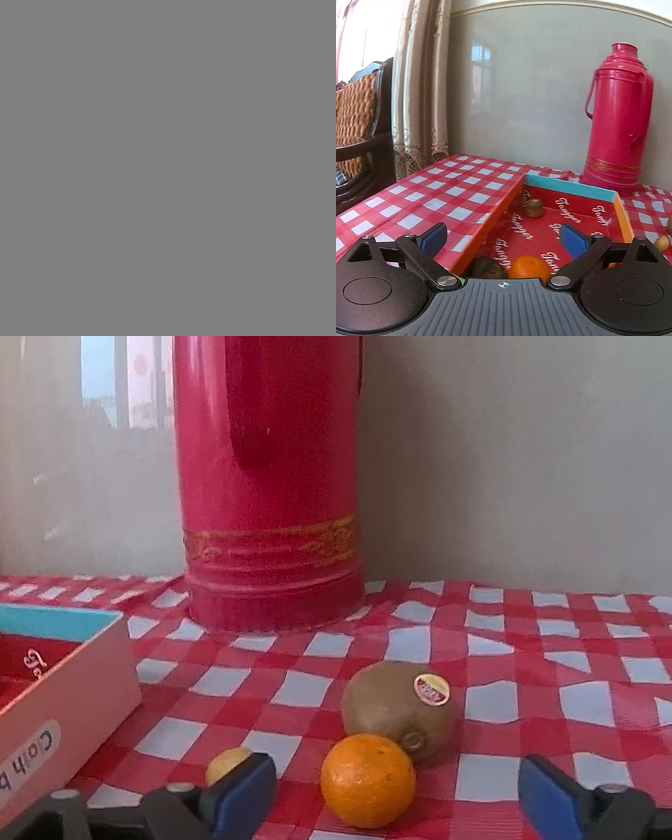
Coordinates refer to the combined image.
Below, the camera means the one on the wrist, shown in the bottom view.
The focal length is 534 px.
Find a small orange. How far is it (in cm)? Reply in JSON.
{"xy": [367, 781], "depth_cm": 19.6}
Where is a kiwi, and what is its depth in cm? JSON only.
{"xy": [398, 710], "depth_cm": 23.0}
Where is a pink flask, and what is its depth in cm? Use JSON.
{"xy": [271, 437], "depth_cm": 32.0}
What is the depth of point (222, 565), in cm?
36.3
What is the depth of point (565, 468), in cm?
44.4
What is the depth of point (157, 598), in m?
0.441
